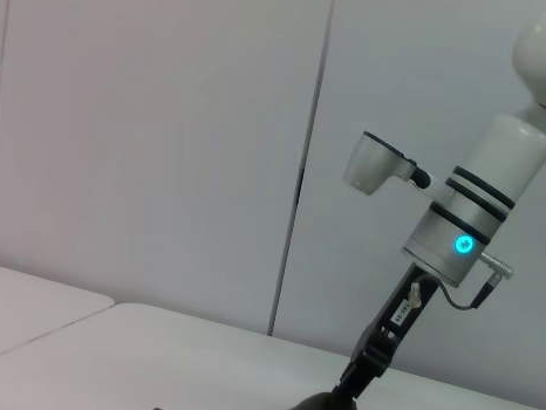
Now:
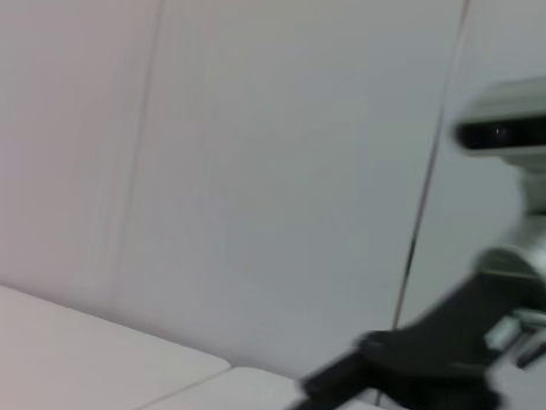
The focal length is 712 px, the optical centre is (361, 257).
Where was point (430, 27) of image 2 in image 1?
out of view
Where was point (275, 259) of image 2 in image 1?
[158, 190]
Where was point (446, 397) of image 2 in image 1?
moved
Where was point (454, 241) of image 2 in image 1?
[342, 168]
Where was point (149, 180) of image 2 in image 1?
[13, 107]
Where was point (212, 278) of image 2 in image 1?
[91, 211]
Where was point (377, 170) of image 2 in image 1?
[262, 94]
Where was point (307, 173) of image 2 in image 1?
[188, 98]
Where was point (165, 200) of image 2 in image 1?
[33, 129]
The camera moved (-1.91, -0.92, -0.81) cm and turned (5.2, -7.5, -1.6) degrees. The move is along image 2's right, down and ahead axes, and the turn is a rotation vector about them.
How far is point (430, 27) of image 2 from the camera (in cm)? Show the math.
Same point in image 1: out of view, so can't triangulate
Depth: about 80.7 cm
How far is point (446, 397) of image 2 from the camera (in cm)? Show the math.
Same point in image 1: it moved, so can't triangulate
Depth: about 40.3 cm
